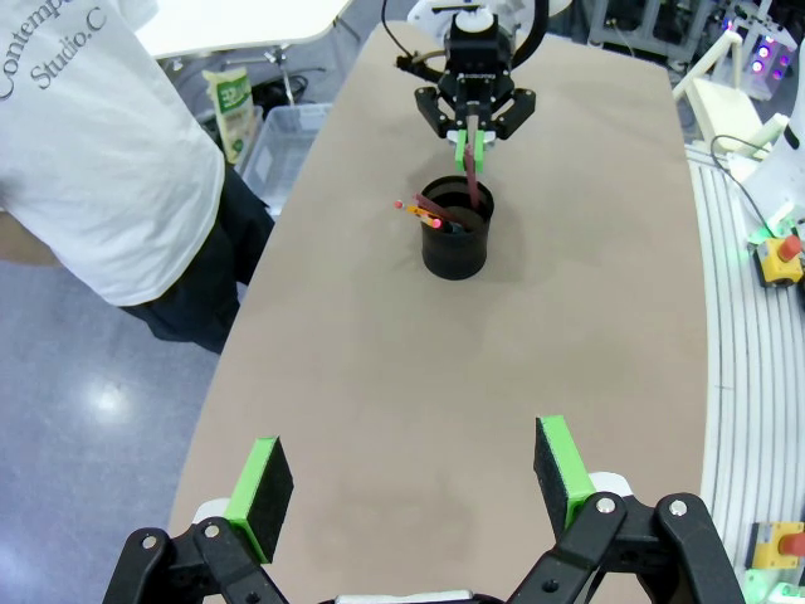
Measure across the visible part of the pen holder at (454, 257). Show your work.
Actual size ~ 12.3 cm
Edge pixels: (455, 280), (459, 177)
Size in pixels = sqrt((459 - 455)**2 + (280 - 177)**2) = 103 px
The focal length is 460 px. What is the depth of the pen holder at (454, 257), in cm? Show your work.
Distance from the camera = focal length * actual size / size in pixels = 460 * 12.3 / 103 = 54.9 cm
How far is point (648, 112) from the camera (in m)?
0.662
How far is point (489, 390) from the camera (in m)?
0.497
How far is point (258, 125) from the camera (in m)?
1.912
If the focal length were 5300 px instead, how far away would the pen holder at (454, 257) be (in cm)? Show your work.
Distance from the camera = focal length * actual size / size in pixels = 5300 * 12.3 / 103 = 632.9 cm
